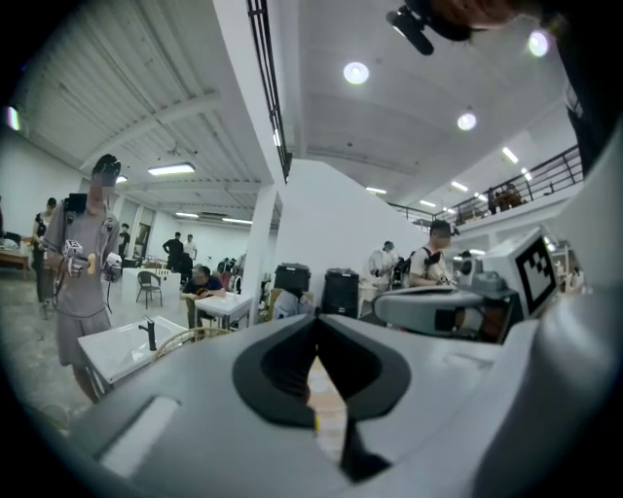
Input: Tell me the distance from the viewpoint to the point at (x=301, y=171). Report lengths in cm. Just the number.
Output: 337.1
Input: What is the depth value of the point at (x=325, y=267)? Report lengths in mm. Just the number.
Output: 3013
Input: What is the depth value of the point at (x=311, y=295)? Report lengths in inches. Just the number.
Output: 82.0
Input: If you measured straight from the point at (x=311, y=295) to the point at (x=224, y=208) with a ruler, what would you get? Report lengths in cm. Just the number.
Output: 407.3
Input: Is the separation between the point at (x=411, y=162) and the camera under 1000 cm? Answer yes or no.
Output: Yes
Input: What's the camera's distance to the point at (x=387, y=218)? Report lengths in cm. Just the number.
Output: 336.0
